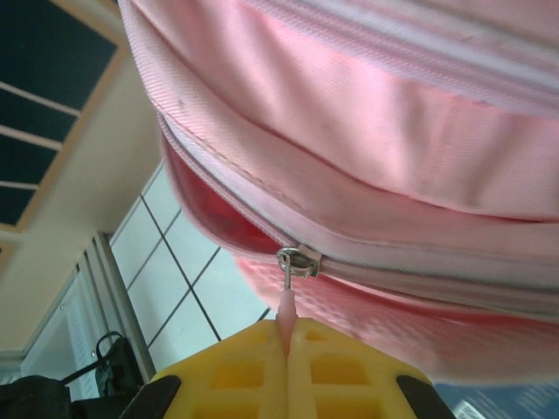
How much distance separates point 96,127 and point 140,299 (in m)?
0.25

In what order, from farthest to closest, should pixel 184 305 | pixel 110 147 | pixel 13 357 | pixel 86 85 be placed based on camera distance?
pixel 13 357 → pixel 110 147 → pixel 86 85 → pixel 184 305

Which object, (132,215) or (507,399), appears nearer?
(507,399)

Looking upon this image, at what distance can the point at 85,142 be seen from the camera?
493 mm

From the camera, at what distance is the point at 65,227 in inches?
21.55

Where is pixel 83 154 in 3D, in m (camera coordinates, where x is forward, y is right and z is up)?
(0.501, -0.286, 0.086)

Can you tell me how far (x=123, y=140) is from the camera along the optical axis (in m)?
0.52

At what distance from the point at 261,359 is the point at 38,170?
21.21 inches

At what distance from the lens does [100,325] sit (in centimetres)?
48.9

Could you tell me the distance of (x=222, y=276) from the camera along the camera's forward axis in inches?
14.60

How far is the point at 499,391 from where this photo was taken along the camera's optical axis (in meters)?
0.20

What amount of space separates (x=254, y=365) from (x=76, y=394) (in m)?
0.54

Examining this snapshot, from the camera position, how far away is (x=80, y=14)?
16.30 inches

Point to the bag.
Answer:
(393, 114)

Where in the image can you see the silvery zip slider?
(299, 260)

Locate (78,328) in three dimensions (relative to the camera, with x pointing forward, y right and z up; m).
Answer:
(0.527, -0.310, -0.178)

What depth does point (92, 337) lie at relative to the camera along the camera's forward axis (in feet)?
1.62

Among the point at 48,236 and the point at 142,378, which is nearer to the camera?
the point at 142,378
